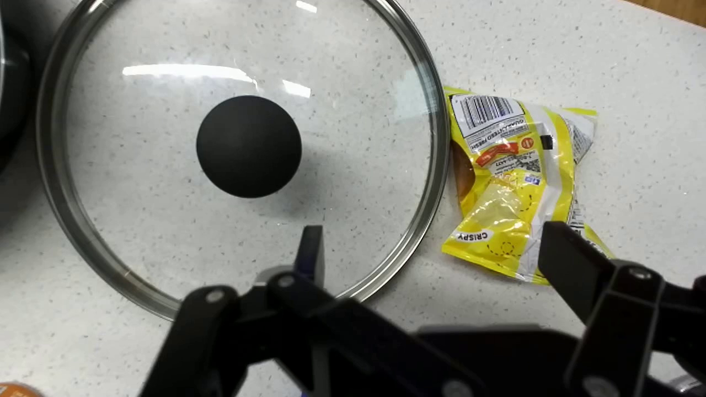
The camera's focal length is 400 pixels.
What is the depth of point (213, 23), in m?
0.278
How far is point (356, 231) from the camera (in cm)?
31.3
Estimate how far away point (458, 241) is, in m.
0.280
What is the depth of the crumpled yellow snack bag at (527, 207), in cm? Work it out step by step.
Real size ≈ 12.2 cm
Endpoints: (526, 281), (529, 103)
Size in pixels = √((529 - 526)² + (281 - 103)²) = 178 px
Distance from the camera = focal length × real size / size in pixels = 400 × 12.2 / 178 = 27.4 cm
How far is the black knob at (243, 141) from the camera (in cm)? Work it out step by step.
Real size ≈ 5.8 cm
Endpoints: (211, 109), (286, 184)
Size in pixels = √((286 - 211)² + (184 - 109)²) = 106 px
Distance from the camera = focal length × real size / size in pixels = 400 × 5.8 / 106 = 21.9 cm
